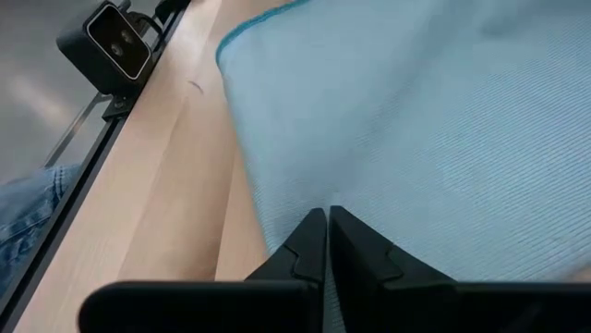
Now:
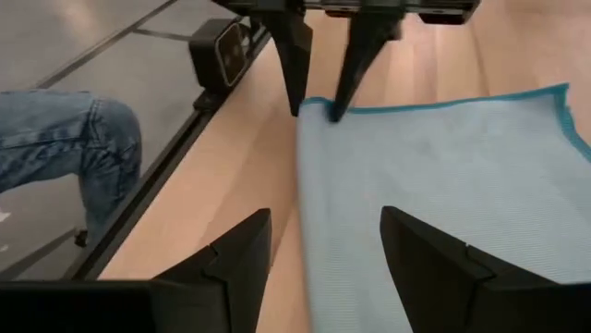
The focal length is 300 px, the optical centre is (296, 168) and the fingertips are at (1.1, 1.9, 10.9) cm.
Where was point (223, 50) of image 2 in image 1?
[104, 38]
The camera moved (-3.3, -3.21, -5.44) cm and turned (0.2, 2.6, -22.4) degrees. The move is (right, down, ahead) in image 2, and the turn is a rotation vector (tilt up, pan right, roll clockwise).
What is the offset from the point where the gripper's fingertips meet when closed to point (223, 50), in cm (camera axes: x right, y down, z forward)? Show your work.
Match in image 1: (104, 38)
Lens distortion: small
Corrected for the turn = (104, 38) rotated by (-0.2, -2.6, 22.4) degrees = (151, -32)
Shift in y = -32 - 50 = -82 px
Pixels from centre = -32 - 168 = -200 px
Depth = (focal length * move down - pixels from centre * move ahead) / shift = (300 * (-3.21) - (-200) * (-5.44)) / (-82) = (-963 - 1088) / (-82) = -2051 / (-82) = 25.0 cm
Right of the camera = (x - centre x) * depth / focal length = (223 - 296) * 25.0 / 300 = -6.1 cm
Down from the camera = (y - centre y) * depth / focal length = (50 - 168) * 25.0 / 300 = -9.8 cm
From the fingertips = (right, down, depth) - fingertips = (-6.1, -9.8, 25.0) - (1.1, 1.9, 10.9) = (-7.2, -11.7, 14.1) cm
Between the fingers? no
